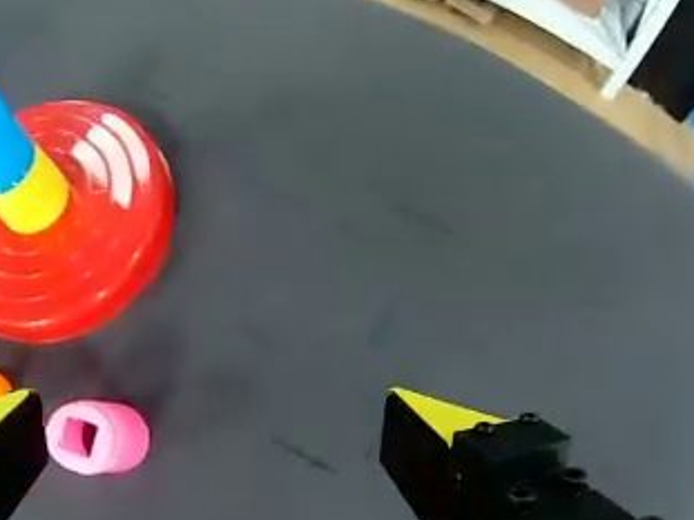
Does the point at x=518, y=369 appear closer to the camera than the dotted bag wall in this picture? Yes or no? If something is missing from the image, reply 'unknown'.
unknown

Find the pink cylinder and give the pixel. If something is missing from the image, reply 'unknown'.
x=97, y=438

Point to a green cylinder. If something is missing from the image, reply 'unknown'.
unknown

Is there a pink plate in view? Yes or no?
No

